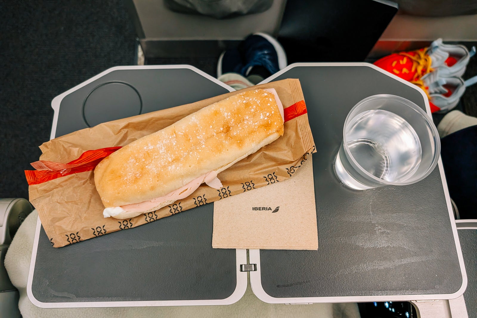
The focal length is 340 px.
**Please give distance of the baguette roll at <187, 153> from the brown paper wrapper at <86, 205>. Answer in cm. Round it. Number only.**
11

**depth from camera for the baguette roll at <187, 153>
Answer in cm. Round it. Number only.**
34

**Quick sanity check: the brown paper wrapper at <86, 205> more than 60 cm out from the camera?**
No

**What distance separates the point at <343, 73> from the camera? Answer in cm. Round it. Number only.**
39

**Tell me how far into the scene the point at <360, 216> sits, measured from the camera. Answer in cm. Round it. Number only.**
34

